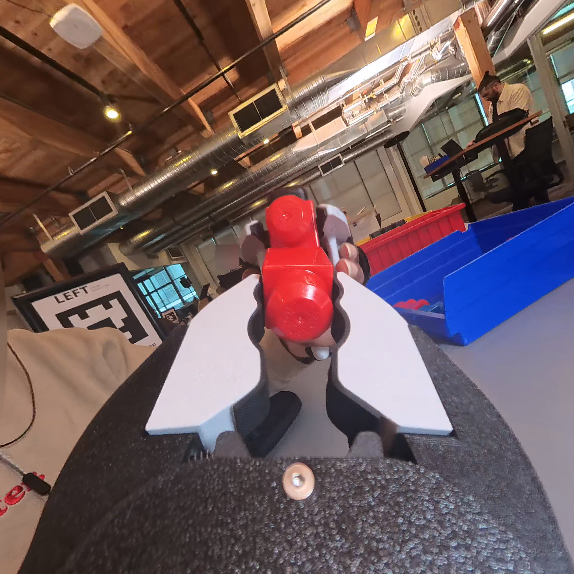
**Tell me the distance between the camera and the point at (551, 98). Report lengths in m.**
3.953 m.

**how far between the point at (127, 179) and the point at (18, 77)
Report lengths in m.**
1.505 m.

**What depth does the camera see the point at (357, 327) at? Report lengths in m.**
0.091 m.

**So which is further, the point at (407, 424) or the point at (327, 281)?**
The point at (327, 281).

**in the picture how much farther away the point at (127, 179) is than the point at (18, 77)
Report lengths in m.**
1.471 m.

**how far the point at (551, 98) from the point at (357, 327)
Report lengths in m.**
6.258 m.

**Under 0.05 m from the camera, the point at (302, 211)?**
No.

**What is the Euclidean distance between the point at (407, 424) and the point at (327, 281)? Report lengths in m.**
0.068 m.

